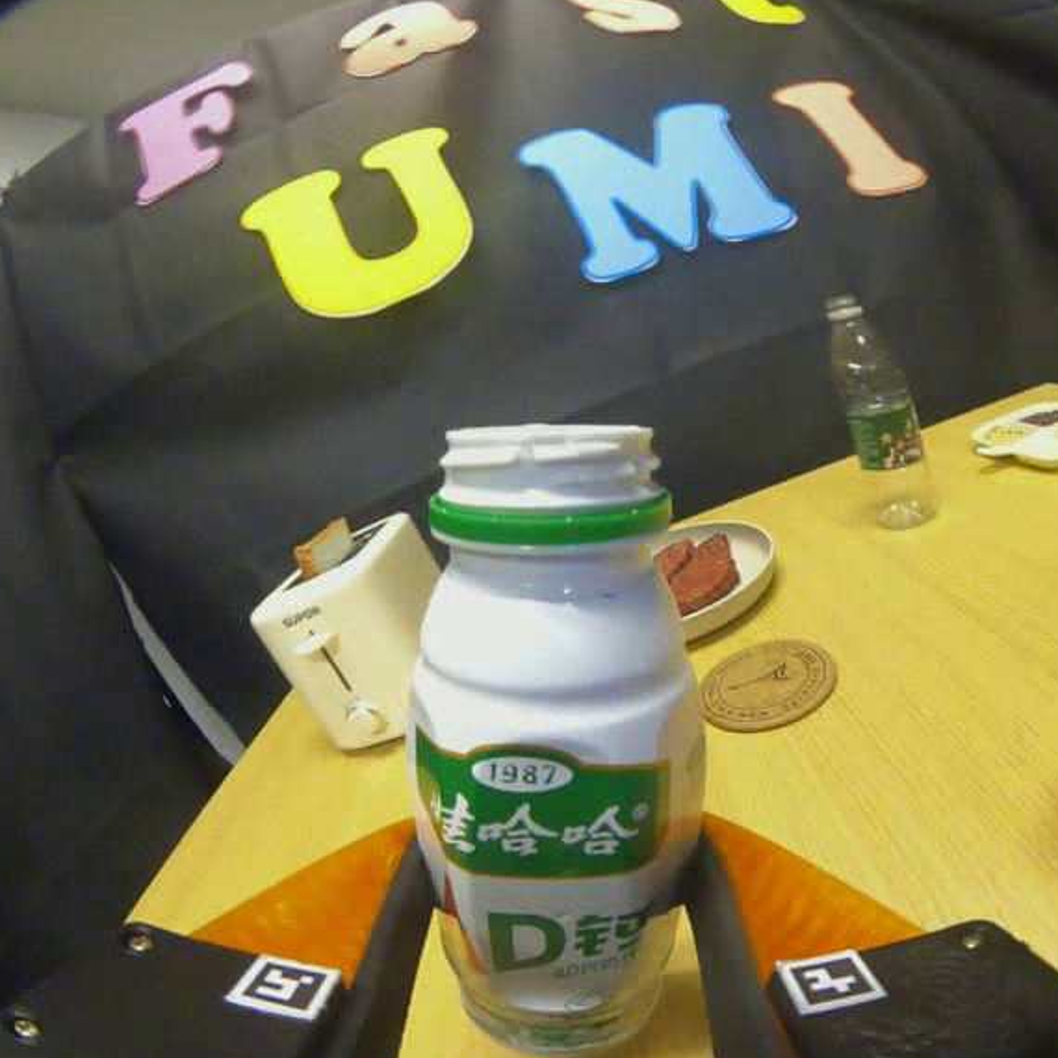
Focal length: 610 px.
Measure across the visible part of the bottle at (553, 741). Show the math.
Real span ≈ 5.0 cm
Edges: (409, 741), (704, 741)
Apparent span = 704 − 409 = 295 px
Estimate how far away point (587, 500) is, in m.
0.086
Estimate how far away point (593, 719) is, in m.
0.089
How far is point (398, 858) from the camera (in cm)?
11.4
